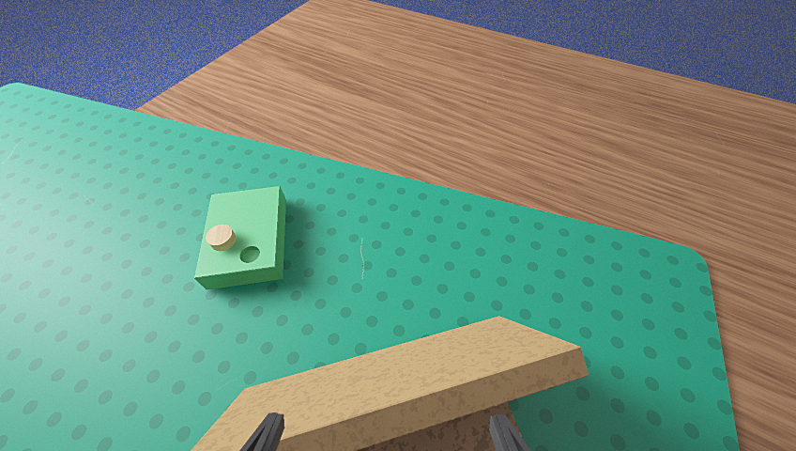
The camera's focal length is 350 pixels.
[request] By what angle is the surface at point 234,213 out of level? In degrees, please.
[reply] 0
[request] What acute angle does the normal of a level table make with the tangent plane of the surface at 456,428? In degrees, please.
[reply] 90
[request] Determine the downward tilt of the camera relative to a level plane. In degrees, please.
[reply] 54
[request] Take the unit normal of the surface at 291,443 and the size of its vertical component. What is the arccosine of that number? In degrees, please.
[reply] 30
